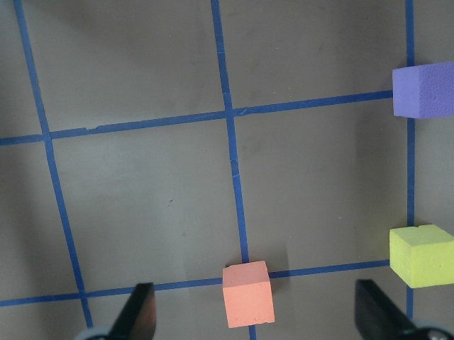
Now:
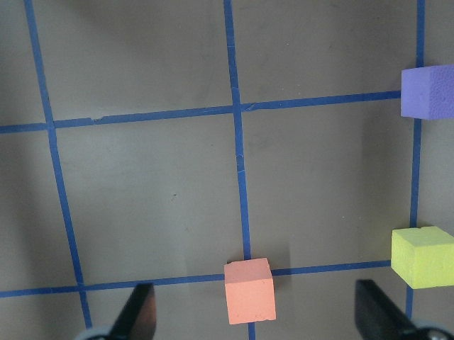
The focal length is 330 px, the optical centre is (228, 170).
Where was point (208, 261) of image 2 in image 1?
[206, 265]
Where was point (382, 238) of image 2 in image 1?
[380, 238]
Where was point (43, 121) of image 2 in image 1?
[40, 132]
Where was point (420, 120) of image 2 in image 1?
[413, 119]
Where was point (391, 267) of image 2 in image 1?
[390, 266]
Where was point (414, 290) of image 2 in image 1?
[414, 290]
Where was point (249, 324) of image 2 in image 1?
[250, 327]
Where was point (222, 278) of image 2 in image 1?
[220, 282]
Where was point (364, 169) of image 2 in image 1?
[358, 170]
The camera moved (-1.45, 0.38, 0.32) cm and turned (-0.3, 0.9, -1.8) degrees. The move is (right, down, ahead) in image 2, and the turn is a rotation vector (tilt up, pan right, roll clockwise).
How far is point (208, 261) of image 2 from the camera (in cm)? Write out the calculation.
Match in image 1: (206, 265)
Lens distortion: small
With the camera's turn undone = (206, 265) rotated by (0.3, -0.9, 1.8) degrees = (198, 262)
Shift in x = 198 - 208 = -10 px
Pixels from centre = 198 - 228 = -30 px
Depth = (focal length * move right - pixels from centre * move ahead) / shift = (330 * (-1.45) - (-30) * 0.32) / (-10) = (-478.5 - (-9.6)) / (-10) = -468.9 / (-10) = 46.9 cm
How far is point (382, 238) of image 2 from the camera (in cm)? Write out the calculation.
Match in image 1: (380, 238)
Lens distortion: small
With the camera's turn undone = (380, 238) rotated by (0.3, -0.9, 1.8) degrees = (371, 240)
Shift in x = 371 - 382 = -11 px
Pixels from centre = 371 - 228 = 143 px
Depth = (focal length * move right - pixels from centre * move ahead) / shift = (330 * (-1.45) - 143 * 0.32) / (-11) = (-478.5 - 45.76) / (-11) = -524.26 / (-11) = 47.7 cm
